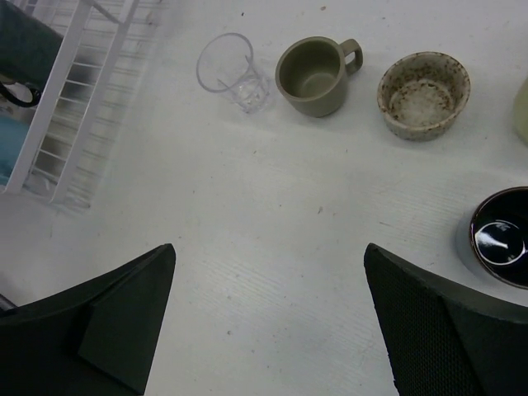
If the fingertips moved straight toward the olive mug and could travel 0.49m, would they fall short of it? Yes or no?
Answer: no
Toward the black cup seen at (498, 235) in the image: is the speckled tan cup seen at (424, 93) moved up or down?
Answer: down
In the wrist camera image, does the black cup seen at (498, 235) need to be moved right or left to be at the olive mug?
Answer: left
To bring the olive mug to the speckled tan cup seen at (424, 93), should the robot move it toward the left or the right side of the image?
Answer: right
